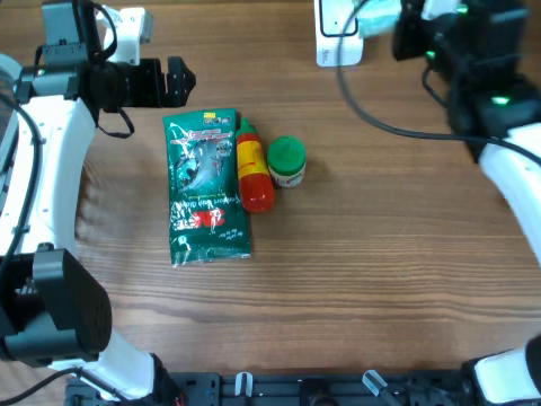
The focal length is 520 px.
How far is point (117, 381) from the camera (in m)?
0.60
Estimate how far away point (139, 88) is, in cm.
69.1
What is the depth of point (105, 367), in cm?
55.3
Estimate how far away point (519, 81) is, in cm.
53.7
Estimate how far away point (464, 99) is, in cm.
52.1
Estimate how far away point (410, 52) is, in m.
0.63
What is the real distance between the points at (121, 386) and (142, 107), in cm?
36.5
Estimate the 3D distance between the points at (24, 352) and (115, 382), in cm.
16.0
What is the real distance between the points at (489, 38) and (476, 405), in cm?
49.1
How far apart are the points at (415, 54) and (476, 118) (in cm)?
16.6
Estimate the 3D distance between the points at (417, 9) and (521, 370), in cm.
42.7
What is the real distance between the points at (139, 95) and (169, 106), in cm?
4.4
